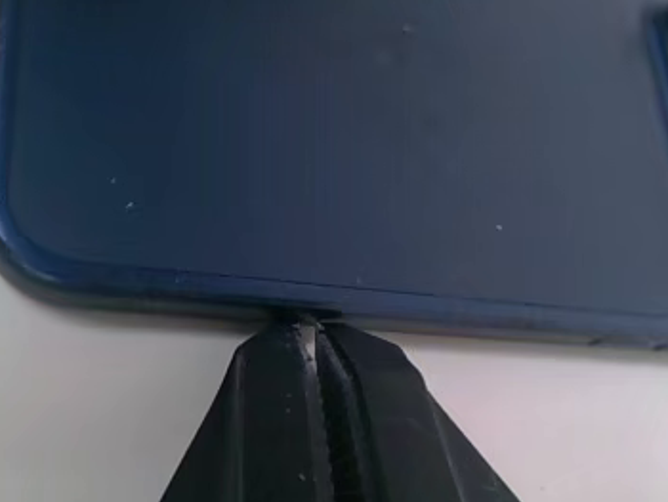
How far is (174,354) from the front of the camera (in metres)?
0.09

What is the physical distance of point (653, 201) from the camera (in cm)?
13.5

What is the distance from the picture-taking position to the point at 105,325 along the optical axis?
9.2 cm

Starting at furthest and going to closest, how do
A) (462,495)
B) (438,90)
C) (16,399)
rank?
(438,90), (16,399), (462,495)

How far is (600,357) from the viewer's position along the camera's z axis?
12.5cm

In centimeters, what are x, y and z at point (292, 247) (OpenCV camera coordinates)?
(-0.5, 0.0, 9.8)

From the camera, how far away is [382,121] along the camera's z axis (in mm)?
112

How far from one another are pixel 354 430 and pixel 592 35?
102mm

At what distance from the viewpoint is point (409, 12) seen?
12.1 centimetres

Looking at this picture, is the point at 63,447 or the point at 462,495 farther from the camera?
the point at 63,447

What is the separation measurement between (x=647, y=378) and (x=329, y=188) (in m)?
0.07

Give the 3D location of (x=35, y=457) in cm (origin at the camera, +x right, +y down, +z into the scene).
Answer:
(-3.6, 2.5, 8.5)

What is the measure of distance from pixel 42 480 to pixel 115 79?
5.1 cm

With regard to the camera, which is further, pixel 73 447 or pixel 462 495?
pixel 73 447

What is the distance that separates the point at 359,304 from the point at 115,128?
0.04 metres

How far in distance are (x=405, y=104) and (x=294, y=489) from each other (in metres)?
0.07

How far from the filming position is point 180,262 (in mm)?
92

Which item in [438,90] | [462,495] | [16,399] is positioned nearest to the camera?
[462,495]

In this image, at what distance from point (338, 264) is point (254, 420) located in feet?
0.12

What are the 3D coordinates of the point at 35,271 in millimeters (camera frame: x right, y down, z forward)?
(-35, 2, 85)

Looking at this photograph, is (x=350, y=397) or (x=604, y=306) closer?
(x=350, y=397)

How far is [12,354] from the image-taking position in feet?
0.29

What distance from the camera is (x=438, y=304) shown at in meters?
0.10
